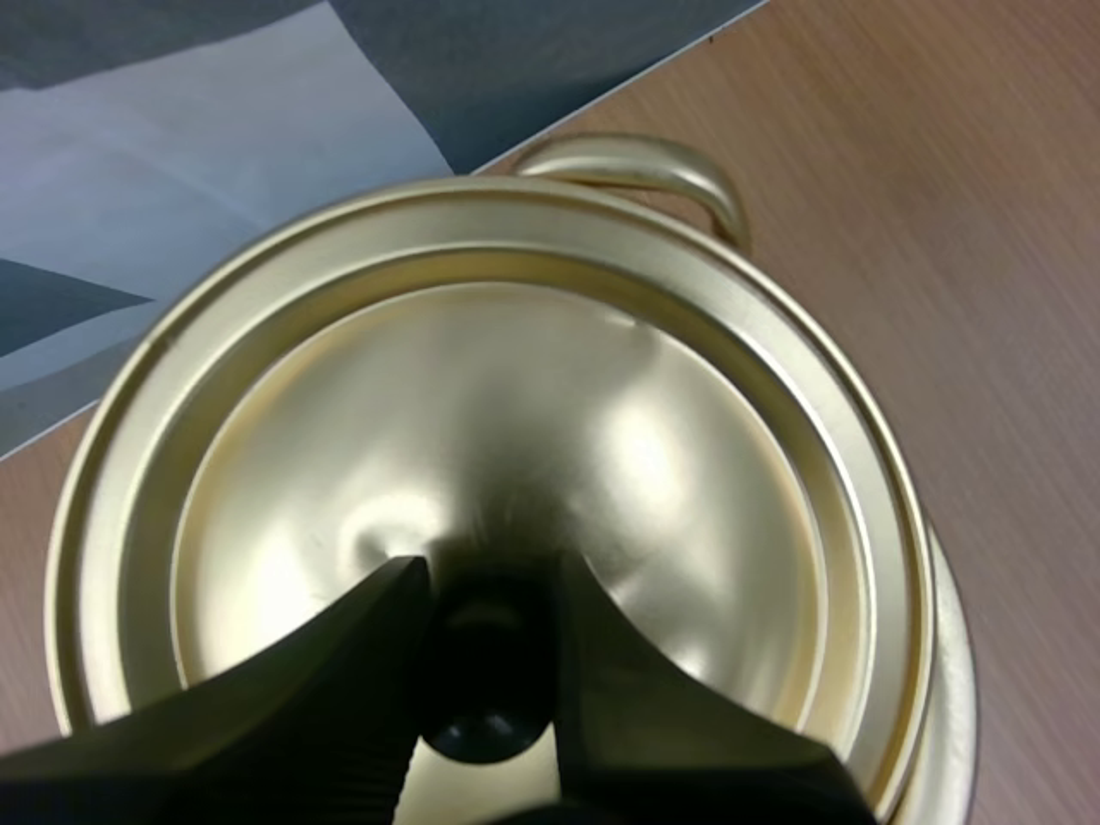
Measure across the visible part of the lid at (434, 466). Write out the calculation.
Actual span ~ 16.7 cm
Edges: (90, 429), (919, 519)
Span in pixels = sqrt((919 - 90)**2 + (519 - 429)**2) = 834 px
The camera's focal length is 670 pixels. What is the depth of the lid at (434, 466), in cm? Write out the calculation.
Distance from the camera = focal length * actual span / span in pixels = 670 * 16.7 / 834 = 13.4 cm
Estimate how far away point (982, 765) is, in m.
0.196
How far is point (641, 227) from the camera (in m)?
0.136
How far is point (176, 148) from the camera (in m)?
0.187
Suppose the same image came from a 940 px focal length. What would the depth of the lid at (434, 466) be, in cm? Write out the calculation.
Distance from the camera = focal length * actual span / span in pixels = 940 * 16.7 / 834 = 18.8 cm
